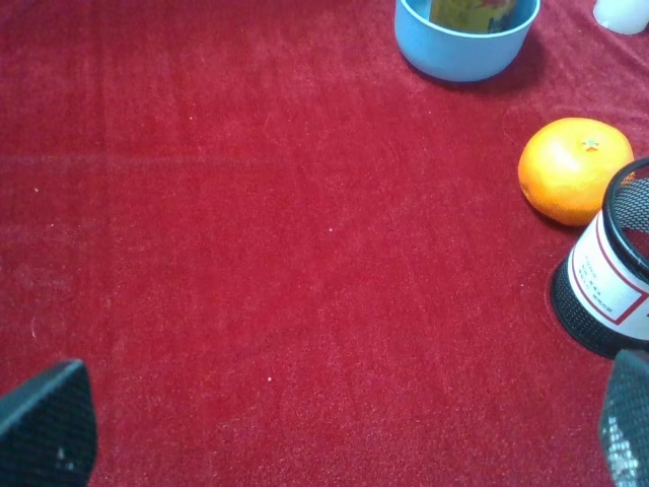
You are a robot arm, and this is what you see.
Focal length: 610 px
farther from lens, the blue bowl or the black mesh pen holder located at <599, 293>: blue bowl
